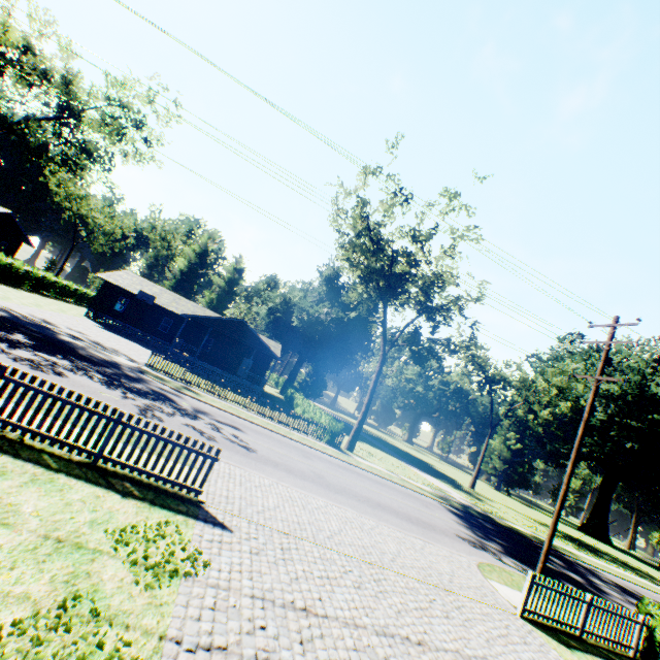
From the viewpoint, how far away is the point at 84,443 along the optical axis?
7328mm

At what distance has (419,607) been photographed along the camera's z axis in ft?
25.3

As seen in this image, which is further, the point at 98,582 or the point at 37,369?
the point at 37,369

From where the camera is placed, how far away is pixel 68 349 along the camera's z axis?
17000 millimetres

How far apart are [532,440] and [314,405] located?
198ft

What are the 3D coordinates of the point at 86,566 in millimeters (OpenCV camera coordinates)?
(-3447, 3345, 4664)

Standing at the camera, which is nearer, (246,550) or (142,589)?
(142,589)

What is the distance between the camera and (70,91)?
989 inches

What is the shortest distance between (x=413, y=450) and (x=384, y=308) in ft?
172

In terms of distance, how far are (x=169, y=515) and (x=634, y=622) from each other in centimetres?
1538

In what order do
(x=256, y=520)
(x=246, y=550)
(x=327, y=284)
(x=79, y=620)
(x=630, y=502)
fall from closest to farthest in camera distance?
(x=79, y=620) < (x=246, y=550) < (x=256, y=520) < (x=327, y=284) < (x=630, y=502)

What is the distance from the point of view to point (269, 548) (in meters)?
7.31

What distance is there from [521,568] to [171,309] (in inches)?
1431

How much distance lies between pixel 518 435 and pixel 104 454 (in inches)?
2980

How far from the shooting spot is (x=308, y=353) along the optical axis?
4988 centimetres

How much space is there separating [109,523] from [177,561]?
142cm

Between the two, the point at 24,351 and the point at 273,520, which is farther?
the point at 24,351

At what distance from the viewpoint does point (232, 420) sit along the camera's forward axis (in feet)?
60.4

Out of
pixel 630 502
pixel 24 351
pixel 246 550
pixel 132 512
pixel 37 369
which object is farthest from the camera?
pixel 630 502

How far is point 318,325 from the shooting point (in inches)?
1849

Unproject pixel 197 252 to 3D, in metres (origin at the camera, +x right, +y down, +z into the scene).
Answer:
(-28.08, -16.50, 69.94)

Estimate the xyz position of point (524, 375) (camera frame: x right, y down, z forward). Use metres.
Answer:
(28.92, 6.83, 49.09)

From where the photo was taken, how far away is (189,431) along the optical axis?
1277cm
